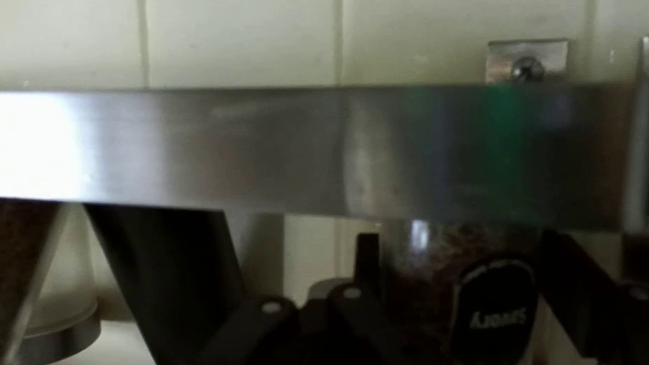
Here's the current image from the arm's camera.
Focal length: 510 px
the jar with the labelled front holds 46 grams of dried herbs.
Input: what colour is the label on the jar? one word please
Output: black
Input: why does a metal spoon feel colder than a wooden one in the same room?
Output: metal conducts heat away from your hand faster than wood does.
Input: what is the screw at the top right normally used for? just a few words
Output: fastening things in place
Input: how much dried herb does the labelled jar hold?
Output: it holds 46 grams of dried herbs.
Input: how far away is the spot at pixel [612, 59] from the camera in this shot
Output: About 0.155 m.
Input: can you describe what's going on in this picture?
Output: a shiny metal bar runs across a pale wall with vertical grooves, and there are jars behind and below it. one jar has a dark label with light writing on it. dark gripper parts show along the bottom, and the view is dim and a bit blurry.
